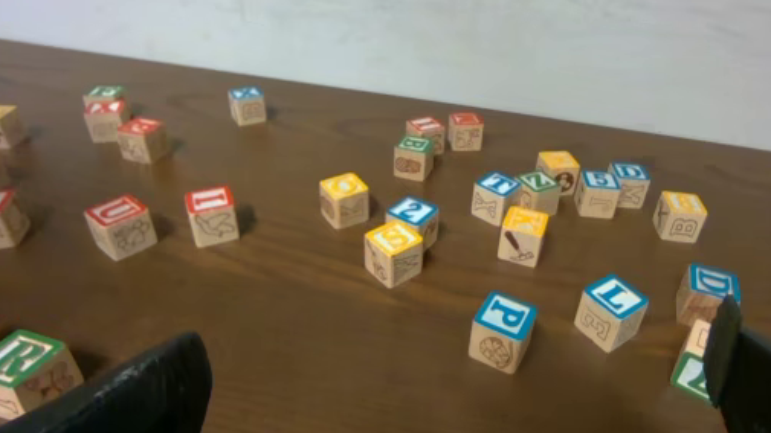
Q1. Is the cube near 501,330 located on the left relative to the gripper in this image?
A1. No

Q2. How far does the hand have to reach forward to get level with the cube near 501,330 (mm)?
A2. Approximately 152mm

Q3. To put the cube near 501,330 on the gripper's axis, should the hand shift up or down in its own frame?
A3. Down

